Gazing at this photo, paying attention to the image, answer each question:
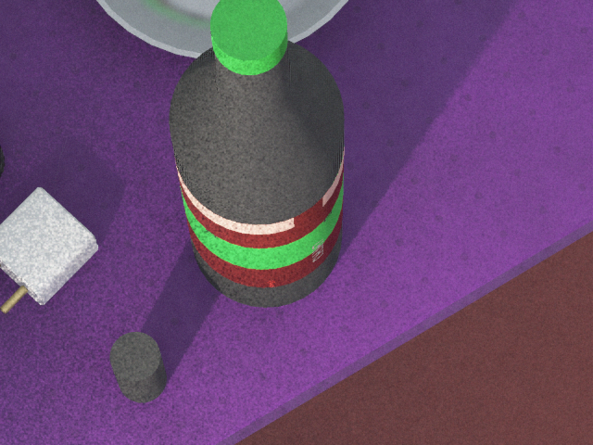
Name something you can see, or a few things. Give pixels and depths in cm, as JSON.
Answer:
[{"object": "bottle", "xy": [259, 158], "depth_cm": 106.6}]

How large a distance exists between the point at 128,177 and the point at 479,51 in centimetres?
19.1

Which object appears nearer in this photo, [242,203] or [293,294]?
[242,203]

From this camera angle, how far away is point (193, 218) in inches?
46.17

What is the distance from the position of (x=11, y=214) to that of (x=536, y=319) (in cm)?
84.7

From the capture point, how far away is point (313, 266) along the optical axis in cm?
122.2

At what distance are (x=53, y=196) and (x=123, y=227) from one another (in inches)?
1.56

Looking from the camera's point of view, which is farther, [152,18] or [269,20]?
[152,18]

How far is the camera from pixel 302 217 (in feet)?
3.707

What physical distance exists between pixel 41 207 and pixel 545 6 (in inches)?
11.02

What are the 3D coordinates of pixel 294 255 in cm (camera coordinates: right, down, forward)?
(-0.1, 1.5, 118.3)

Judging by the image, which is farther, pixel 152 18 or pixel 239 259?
pixel 152 18

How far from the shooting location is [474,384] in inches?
79.39

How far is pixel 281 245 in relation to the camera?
3.803ft

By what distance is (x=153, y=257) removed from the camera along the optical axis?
1.275 m

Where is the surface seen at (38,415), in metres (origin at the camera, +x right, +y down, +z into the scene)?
(-0.127, 0.095, 1.253)

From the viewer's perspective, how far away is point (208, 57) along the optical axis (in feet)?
3.545

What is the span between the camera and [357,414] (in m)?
2.011
